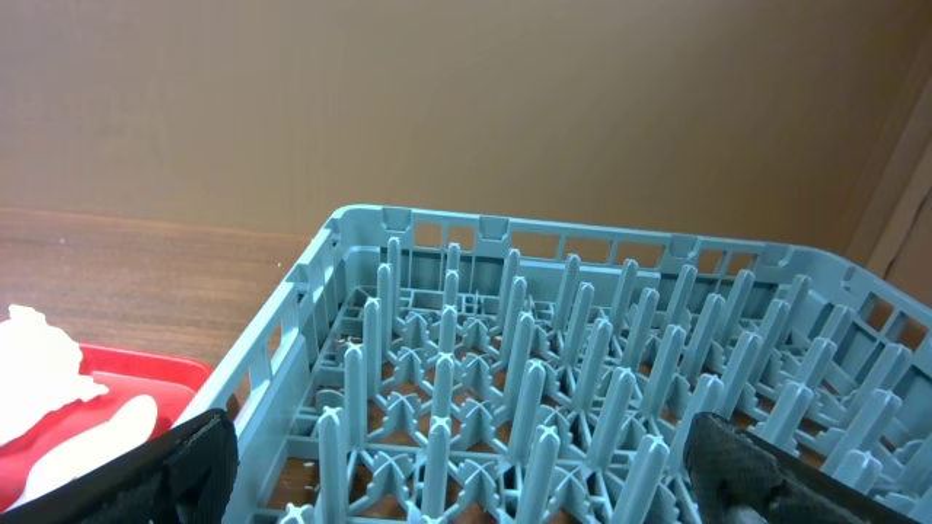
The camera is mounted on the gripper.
How far forward is the red tray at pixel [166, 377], measured from the fingertips along where the gripper points? Reply in plain English. Answer: Around 21.1 cm forward.
left shift needed to align gripper with the red tray? Answer yes or no. Answer: Yes.
